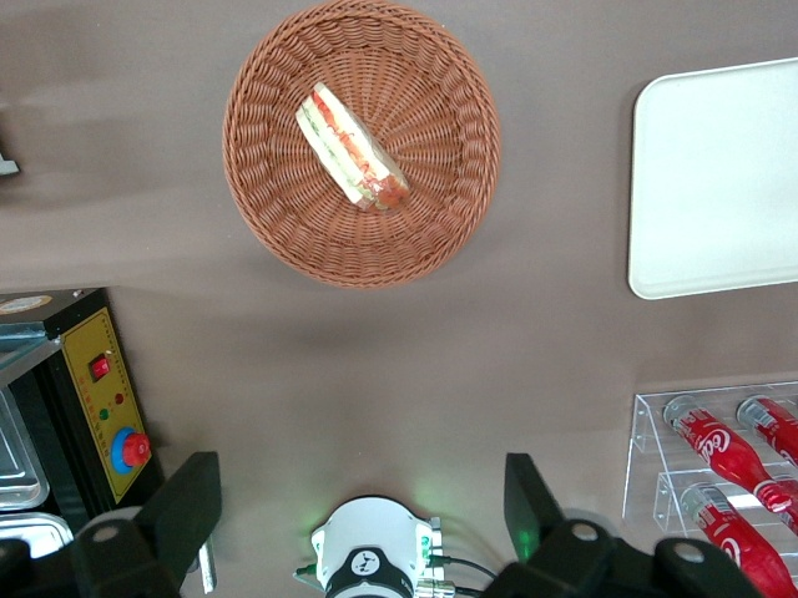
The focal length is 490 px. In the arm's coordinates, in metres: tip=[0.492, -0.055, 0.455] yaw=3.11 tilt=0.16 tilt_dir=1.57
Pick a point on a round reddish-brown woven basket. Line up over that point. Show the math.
Round reddish-brown woven basket: pixel (274, 212)
Spot straight below the gripper: (388, 230)
Offset right in the image ≈ -0.130 m
Offset up in the image ≈ 0.026 m
Image right, in the arm's axes = (cos(yaw), sin(yaw)) = (cos(3.11), sin(3.11)) = (-1.000, 0.032)
Image up, in the arm's axes = (-sin(yaw), cos(yaw)) = (-0.032, -1.000)
Move = offset right × image right + offset up × image up = -0.130 × (-1.000, 0.032) + 0.026 × (-0.032, -1.000) = (0.129, -0.030) m
Goal = tip + move = (0.492, -0.055) + (0.129, -0.030) = (0.621, -0.085) m
Length of the move = √(0.129² + (-0.030)²) = 0.132 m
Lined up before moving (within 0.02 m)? 0.132 ≥ 0.02, so no
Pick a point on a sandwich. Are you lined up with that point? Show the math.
Sandwich: pixel (352, 147)
Spot straight below the gripper: (388, 230)
Offset right in the image ≈ -0.031 m
Offset up in the image ≈ 0.097 m
Image right, in the arm's axes = (cos(yaw), sin(yaw)) = (cos(3.11), sin(3.11)) = (-1.000, 0.032)
Image up, in the arm's axes = (-sin(yaw), cos(yaw)) = (-0.032, -1.000)
Move = offset right × image right + offset up × image up = -0.031 × (-1.000, 0.032) + 0.097 × (-0.032, -1.000) = (0.028, -0.098) m
Goal = tip + move = (0.492, -0.055) + (0.028, -0.098) = (0.520, -0.153) m
Length of the move = √(0.028² + (-0.098)²) = 0.102 m
Lined up (within 0.02 m)? 0.102 ≥ 0.02, so no
